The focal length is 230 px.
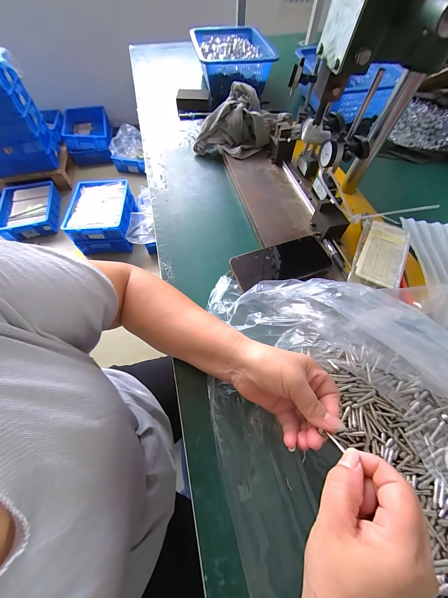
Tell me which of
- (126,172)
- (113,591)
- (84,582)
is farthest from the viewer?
(126,172)

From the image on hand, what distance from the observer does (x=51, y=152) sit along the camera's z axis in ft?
5.46

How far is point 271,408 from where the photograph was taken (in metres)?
0.27

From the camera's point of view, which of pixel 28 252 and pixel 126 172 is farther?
pixel 126 172

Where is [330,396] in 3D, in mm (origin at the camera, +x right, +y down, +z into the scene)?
(115, 106, 245)

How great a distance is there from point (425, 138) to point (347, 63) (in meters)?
0.50

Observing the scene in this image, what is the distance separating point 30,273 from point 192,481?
27.3 centimetres

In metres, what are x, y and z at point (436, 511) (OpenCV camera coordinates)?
(0.223, 0.222, 0.238)

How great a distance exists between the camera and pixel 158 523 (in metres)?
0.34

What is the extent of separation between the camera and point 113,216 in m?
1.35

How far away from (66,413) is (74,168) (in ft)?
7.92

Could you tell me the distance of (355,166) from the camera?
0.44 metres

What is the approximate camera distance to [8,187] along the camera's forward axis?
5.337 ft

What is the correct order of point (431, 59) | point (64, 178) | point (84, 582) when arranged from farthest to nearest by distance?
point (64, 178) > point (431, 59) > point (84, 582)

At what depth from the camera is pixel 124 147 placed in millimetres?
1778

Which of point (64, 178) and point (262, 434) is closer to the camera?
point (262, 434)

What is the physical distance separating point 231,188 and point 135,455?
522 millimetres

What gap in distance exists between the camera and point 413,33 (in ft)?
0.85

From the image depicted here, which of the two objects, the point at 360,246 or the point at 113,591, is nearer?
the point at 113,591

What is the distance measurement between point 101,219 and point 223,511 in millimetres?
1508

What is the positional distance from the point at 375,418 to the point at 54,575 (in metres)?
0.33

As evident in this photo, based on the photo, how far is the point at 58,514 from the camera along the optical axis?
164 mm

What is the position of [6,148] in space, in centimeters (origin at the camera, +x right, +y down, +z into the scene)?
(-146.5, -101.1, 153.2)
